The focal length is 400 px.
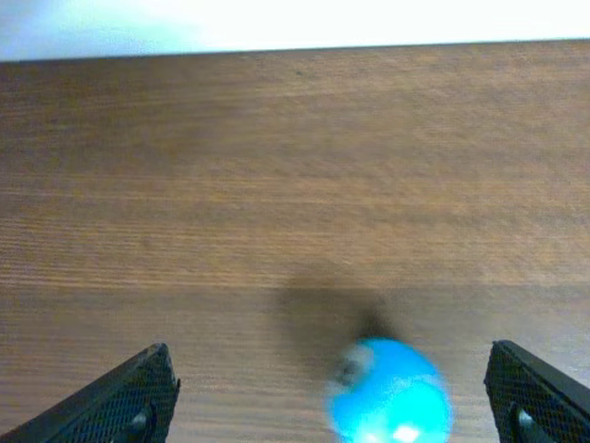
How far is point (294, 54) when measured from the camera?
257 millimetres

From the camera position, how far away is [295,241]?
24.3 cm

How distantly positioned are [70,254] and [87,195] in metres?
0.039

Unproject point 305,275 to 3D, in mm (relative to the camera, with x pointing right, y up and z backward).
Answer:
(7, -32, -240)

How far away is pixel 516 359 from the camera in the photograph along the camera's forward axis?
7.8 centimetres

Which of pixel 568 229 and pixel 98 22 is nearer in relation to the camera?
pixel 568 229

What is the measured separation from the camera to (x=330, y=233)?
24.1 cm

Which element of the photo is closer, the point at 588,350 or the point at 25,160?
the point at 588,350

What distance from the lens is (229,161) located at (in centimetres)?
25.6

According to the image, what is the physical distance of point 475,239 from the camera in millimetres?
226

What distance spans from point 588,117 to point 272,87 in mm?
195

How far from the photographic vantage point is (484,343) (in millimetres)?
219

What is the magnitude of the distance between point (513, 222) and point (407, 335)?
0.092m

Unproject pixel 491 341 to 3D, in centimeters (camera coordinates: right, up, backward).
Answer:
(11.3, -6.9, -21.8)

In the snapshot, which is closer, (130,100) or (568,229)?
(568,229)

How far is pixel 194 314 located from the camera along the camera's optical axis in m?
0.248

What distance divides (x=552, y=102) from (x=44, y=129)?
12.77 inches
